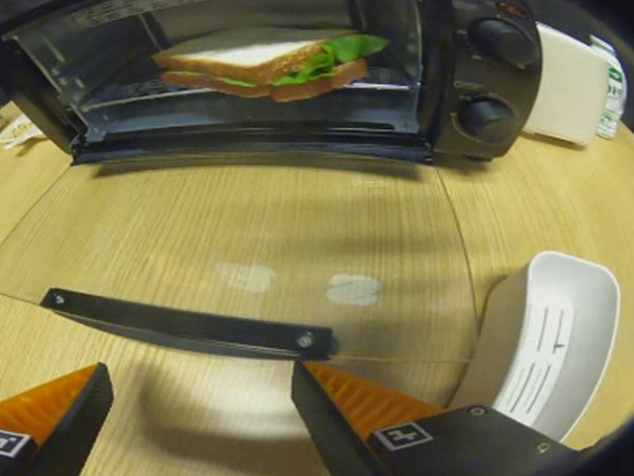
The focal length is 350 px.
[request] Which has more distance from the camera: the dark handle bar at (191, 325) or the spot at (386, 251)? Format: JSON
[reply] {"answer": "spot at (386, 251)"}
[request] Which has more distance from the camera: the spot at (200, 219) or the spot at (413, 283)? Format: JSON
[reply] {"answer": "spot at (200, 219)"}
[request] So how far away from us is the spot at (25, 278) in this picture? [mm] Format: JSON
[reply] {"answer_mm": 200}
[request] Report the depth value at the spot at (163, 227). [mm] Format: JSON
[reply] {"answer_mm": 228}
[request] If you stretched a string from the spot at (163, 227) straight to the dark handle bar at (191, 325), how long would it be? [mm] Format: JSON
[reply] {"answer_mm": 93}
